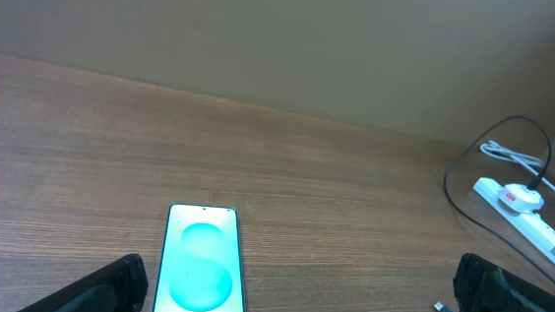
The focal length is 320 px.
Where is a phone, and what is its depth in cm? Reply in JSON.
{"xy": [199, 308], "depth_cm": 24.5}
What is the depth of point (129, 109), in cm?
46.5
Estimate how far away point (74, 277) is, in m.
0.242
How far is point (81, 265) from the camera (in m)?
0.251
